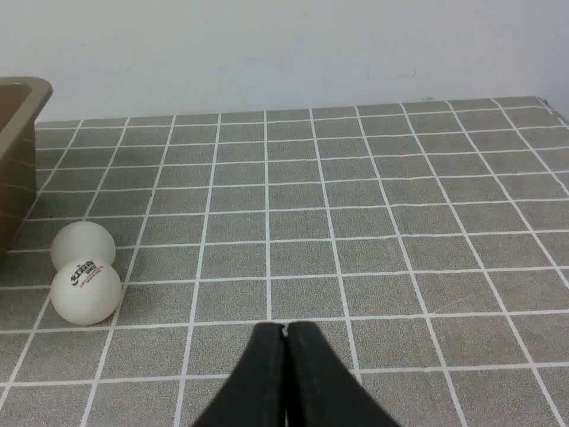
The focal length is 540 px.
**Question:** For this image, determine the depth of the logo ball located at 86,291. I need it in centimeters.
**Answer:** It's about 30.7cm away.

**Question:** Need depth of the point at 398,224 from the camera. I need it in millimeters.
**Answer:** About 407mm from the camera.

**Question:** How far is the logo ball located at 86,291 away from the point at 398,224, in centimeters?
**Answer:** My estimate is 22.7cm.

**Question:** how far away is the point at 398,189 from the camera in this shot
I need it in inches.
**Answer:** Maybe 17.5in.

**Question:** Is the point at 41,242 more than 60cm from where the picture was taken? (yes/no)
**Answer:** No.

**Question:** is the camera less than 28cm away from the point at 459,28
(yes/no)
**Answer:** No.

